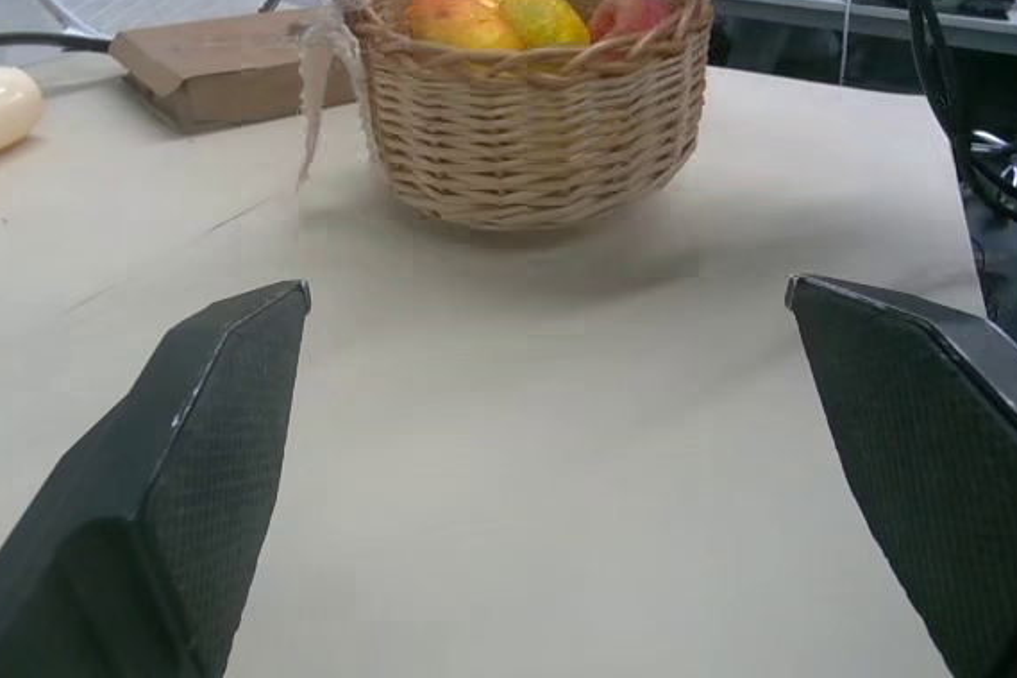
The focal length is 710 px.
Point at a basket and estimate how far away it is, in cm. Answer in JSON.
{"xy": [544, 136], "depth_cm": 32.4}
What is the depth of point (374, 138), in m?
0.371
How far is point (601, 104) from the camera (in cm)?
32.0
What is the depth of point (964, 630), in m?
0.067
